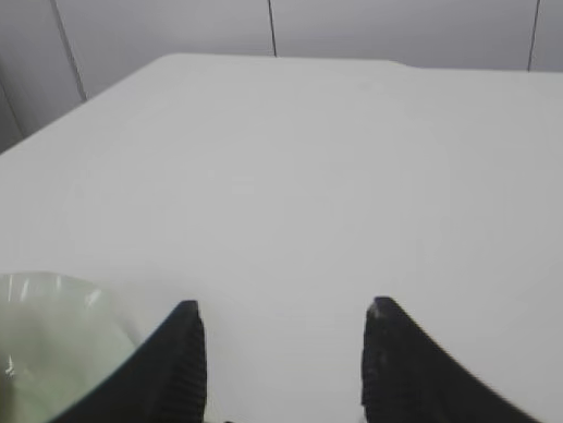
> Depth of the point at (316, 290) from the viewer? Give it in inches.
16.3 inches.
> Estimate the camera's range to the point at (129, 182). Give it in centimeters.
It's 59.1 centimeters away.
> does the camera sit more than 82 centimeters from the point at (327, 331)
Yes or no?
no
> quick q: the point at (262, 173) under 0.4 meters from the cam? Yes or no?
no
